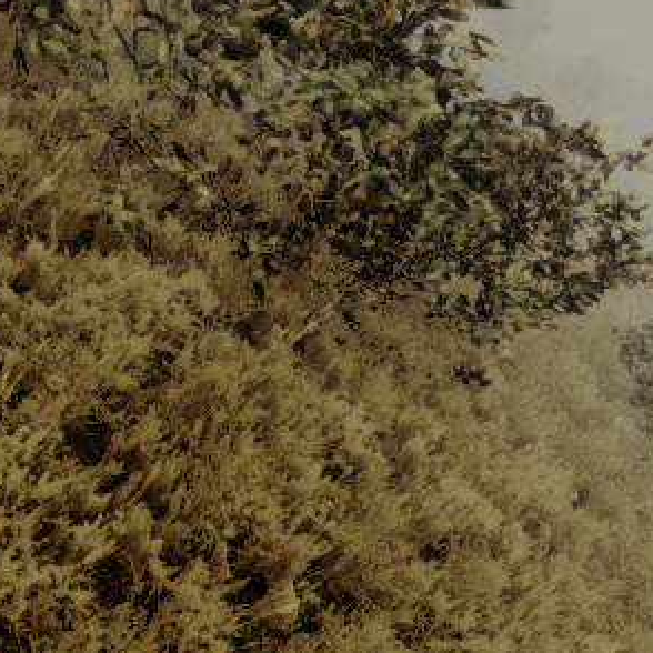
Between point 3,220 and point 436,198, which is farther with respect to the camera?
point 436,198

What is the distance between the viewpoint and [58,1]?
454cm

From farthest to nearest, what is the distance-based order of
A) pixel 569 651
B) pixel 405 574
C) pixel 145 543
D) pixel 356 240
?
pixel 356 240 → pixel 569 651 → pixel 405 574 → pixel 145 543

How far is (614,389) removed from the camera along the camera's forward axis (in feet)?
31.5

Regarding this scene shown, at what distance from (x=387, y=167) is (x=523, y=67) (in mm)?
29263

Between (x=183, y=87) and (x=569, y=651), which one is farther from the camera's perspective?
(x=183, y=87)

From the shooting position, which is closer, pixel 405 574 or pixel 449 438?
pixel 405 574

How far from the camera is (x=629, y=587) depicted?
6061 mm

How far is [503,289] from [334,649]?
296cm

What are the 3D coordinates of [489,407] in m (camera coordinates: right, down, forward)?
(1.52, 0.78, 6.75)

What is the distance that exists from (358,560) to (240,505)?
3.67 feet

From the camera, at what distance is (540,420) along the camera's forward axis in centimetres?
674

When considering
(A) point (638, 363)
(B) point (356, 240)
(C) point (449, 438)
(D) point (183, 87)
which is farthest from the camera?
(A) point (638, 363)

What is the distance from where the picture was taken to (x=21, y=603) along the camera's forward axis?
7.69 feet

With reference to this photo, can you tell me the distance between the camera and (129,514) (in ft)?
10.3

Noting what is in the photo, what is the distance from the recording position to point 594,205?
549 centimetres

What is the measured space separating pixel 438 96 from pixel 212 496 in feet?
8.32

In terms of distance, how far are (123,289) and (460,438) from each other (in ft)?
10.6

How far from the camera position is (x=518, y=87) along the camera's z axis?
27.3 meters

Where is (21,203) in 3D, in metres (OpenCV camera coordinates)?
(-1.82, -0.72, 4.18)

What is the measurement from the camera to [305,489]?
3990 mm

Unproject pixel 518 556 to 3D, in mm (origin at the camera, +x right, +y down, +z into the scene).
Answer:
(1330, 1619, 4955)

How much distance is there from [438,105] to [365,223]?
1437 millimetres
